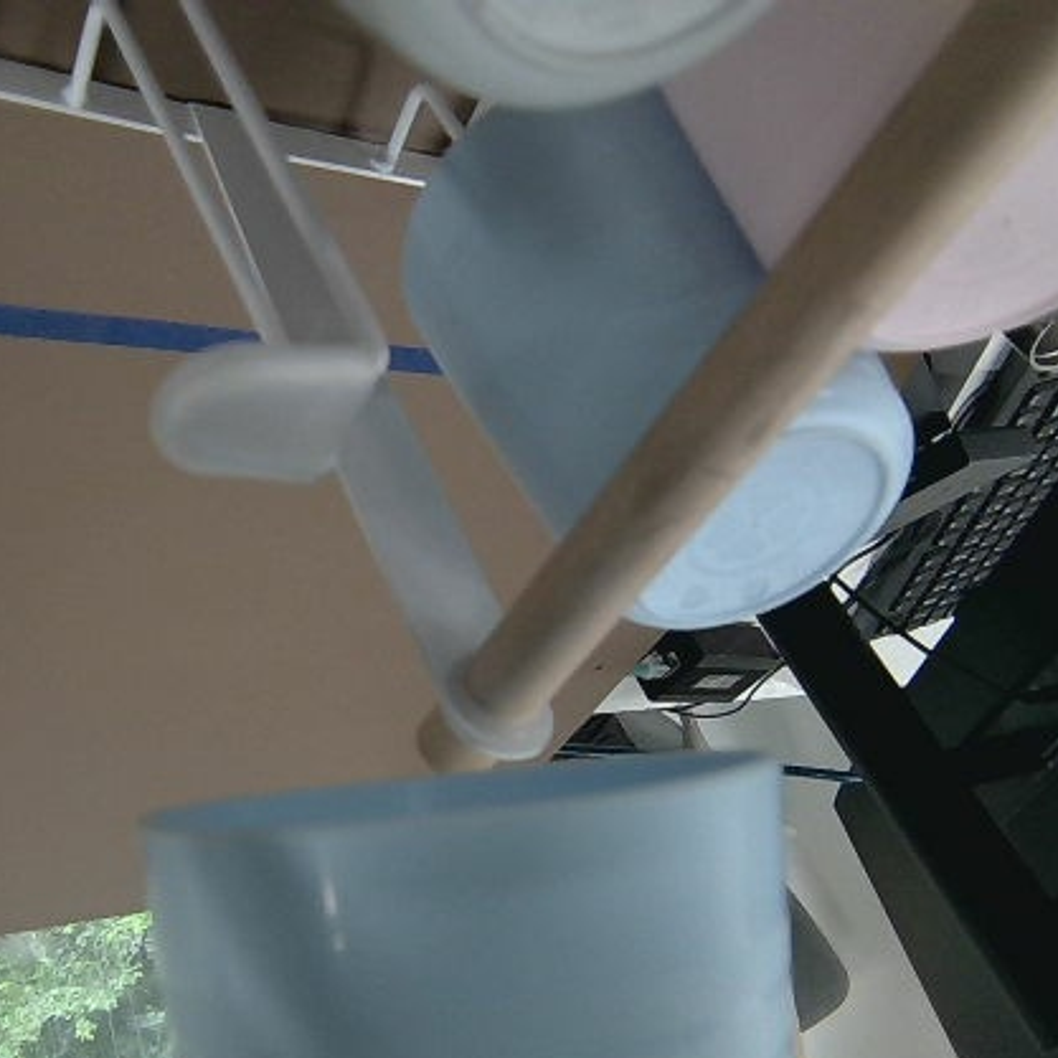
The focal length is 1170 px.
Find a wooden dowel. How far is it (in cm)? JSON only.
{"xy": [1018, 57], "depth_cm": 10.9}
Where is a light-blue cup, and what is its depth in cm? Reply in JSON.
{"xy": [478, 995], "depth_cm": 9.1}
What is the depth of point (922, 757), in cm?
56.5
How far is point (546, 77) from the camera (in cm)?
10.7
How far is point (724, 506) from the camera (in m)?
0.18
